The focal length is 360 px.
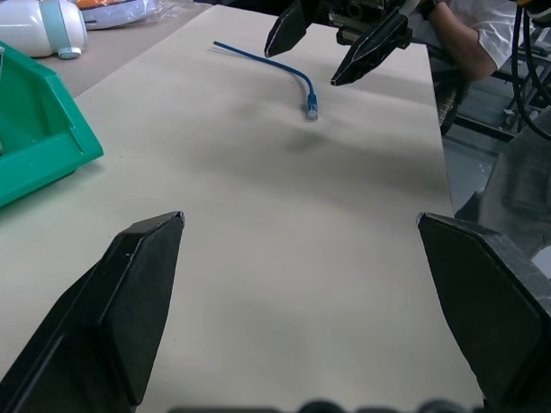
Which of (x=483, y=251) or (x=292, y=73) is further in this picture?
(x=292, y=73)

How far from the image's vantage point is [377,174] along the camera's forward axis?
0.31 meters

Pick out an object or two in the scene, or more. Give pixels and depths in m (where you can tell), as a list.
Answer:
- blue cable (287, 68)
- small plug (311, 107): 0.379 m

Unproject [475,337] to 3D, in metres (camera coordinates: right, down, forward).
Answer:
(0.043, 0.028, 0.075)

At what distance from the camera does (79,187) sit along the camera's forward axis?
10.44 inches

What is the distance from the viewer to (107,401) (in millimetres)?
65

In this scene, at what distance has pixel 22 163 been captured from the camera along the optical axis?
0.754 feet

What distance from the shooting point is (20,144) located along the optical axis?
283 millimetres

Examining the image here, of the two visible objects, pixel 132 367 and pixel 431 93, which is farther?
pixel 431 93

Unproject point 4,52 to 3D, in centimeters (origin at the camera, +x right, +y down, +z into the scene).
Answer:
(-20.7, -11.8, 26.3)

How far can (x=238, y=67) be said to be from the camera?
447mm

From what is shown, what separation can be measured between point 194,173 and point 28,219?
121 millimetres

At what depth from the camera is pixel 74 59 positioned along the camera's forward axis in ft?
1.37

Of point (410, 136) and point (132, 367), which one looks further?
point (410, 136)

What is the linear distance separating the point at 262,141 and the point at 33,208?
19.2 cm

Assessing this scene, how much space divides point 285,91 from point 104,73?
0.21 meters

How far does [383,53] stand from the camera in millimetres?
263

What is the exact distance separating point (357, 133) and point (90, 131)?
0.803ft
